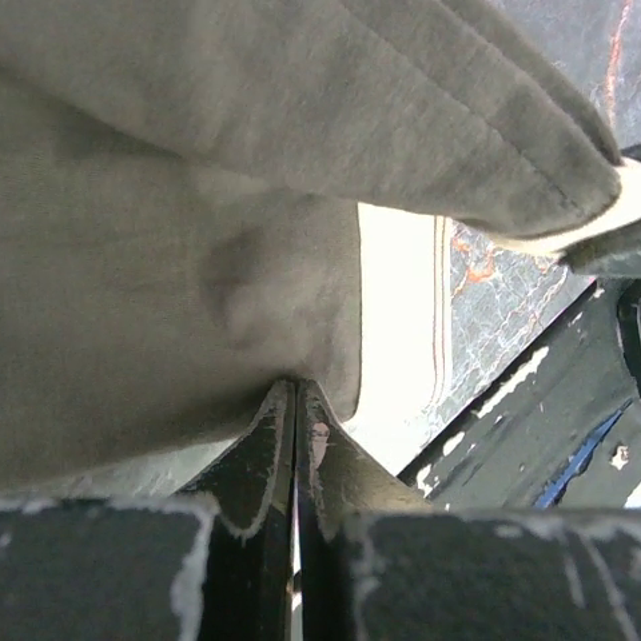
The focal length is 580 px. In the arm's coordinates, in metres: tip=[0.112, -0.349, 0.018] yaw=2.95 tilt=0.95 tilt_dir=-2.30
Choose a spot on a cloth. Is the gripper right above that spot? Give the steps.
Cloth: pixel (48, 183)
Where the gripper would land: (289, 391)
Error right in the image ≈ -0.057 m
Error up in the image ≈ 0.050 m
Image right, in the arm's axes = (cos(yaw), sin(yaw)) = (cos(2.95), sin(2.95)) = (-0.982, 0.190)
Image up, in the arm's axes = (-sin(yaw), cos(yaw)) = (-0.190, -0.982)
Move = error right × image right + error up × image up = -0.057 × (-0.982, 0.190) + 0.050 × (-0.190, -0.982) = (0.046, -0.060) m
Goal = tip + move = (0.112, -0.349) + (0.046, -0.060) = (0.158, -0.409) m
Length of the move = √(0.046² + (-0.060)²) = 0.076 m
Lined up (within 0.02 m)? 0.076 ≥ 0.02, so no
